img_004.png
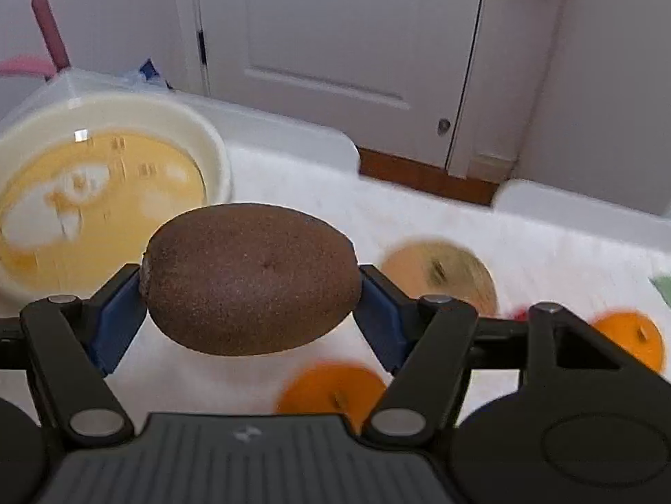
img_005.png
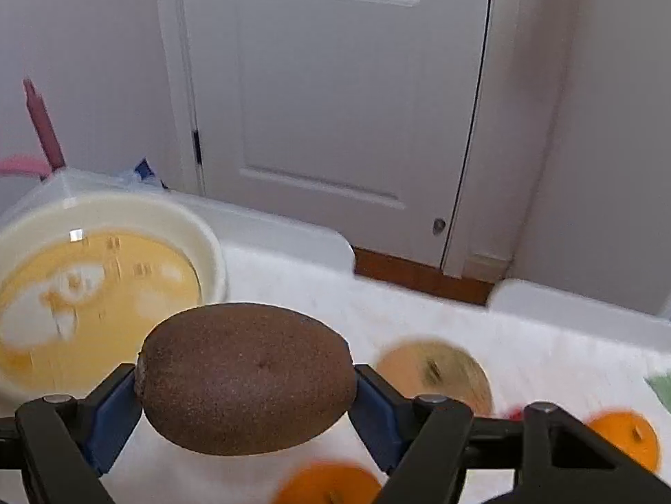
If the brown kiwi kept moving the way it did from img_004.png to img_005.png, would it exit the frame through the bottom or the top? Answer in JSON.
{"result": "the bottom"}
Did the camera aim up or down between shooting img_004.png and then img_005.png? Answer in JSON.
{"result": "up"}
